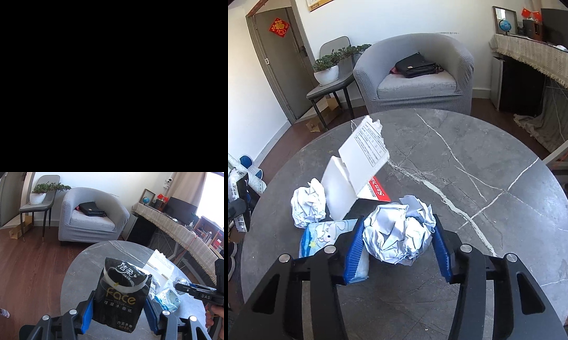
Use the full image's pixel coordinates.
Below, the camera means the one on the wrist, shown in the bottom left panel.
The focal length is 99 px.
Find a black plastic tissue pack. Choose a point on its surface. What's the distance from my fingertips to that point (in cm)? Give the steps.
Where the fingertips would meet: at (118, 293), depth ≈ 13.1 cm
Black plastic tissue pack: at (120, 298), depth ≈ 9.7 cm
Forward = object depth − fingertip depth = 9.7 − 13.1 = -3.4 cm
Right of the fingertips ≈ 0.1 cm
Down from the fingertips ≈ -0.4 cm
Total distance = √(forward² + right² + down²) = √((-3.4)² + 0.1² + (-0.4)²) = 3.4 cm
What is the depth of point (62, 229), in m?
0.789
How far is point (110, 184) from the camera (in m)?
1.067
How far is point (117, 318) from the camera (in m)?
0.098
